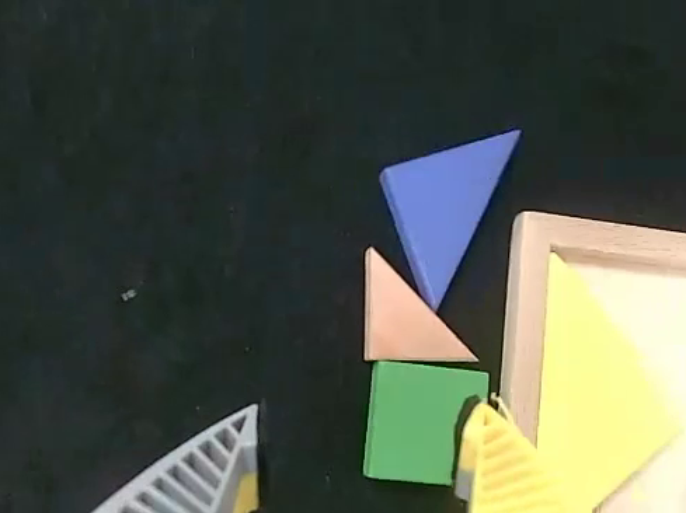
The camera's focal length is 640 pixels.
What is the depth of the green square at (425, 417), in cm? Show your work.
True size ≈ 3.5 cm
Endpoints: (419, 482), (431, 365)
Apparent size = √((431 − 419)² + (482 − 365)²) = 118 px
Distance = focal length × true size / apparent size = 640 × 3.5 / 118 = 19.0 cm
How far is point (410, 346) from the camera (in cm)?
19.7
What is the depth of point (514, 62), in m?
0.213
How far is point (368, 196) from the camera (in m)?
0.204
